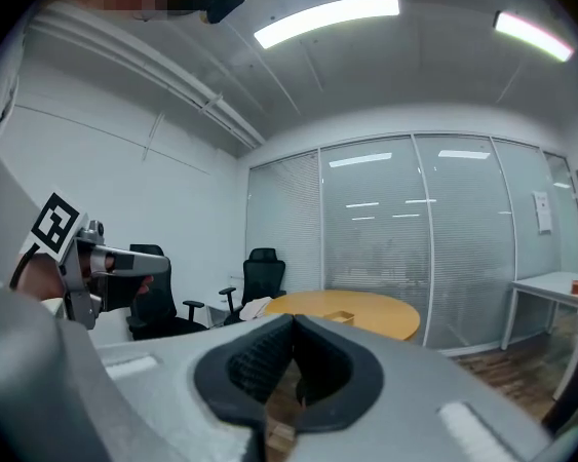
### Pick the nearer of the spot at x=192, y=232 and the spot at x=298, y=107.
spot at x=192, y=232

### Give the depth of the spot at x=271, y=116 relative to the camera. (in centimeters) Just the number.
227

### What's the depth to the spot at x=349, y=141, in centimeters? Just the number.
163

### How much distance lies between the spot at x=183, y=277 and the spot at x=298, y=107, point to point, in centimeters? Just the number.
287

### Is distance camera to the spot at x=183, y=277 smaller than 100 cm? Write 1 for yes and 0 for no.
0

### Depth reading at the spot at x=308, y=192, in centimeters? Just the number.
183

### Let me check the distance from the spot at x=308, y=192 to the spot at x=271, y=116. (in centimeters) Just the number.
161

### Estimate how far from the lens the spot at x=274, y=217 is. (in centimeters) Just the number.
199

